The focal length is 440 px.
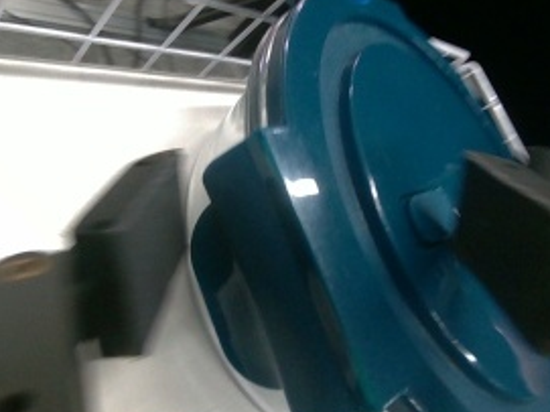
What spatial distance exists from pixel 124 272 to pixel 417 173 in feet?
0.266

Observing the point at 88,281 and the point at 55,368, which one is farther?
the point at 88,281

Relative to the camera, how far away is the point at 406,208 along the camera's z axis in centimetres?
10.5

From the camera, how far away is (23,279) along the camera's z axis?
0.223ft

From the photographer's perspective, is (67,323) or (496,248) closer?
(67,323)

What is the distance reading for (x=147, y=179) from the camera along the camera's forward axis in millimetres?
91

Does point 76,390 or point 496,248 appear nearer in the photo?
point 76,390

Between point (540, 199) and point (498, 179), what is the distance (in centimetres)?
1.2

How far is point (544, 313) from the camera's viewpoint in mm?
74

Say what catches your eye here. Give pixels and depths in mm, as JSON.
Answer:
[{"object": "small knob", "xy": [433, 212], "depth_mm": 103}]

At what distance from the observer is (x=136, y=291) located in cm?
7.6

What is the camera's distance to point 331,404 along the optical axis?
3.21 inches

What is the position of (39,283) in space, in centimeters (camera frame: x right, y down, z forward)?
(-3.5, 1.1, 6.7)

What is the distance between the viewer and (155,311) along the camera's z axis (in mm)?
83

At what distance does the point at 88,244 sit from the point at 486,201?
0.256 feet

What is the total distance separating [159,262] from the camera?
8.5 cm

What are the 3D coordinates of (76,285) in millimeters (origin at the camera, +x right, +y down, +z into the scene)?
(-32, 13, 72)
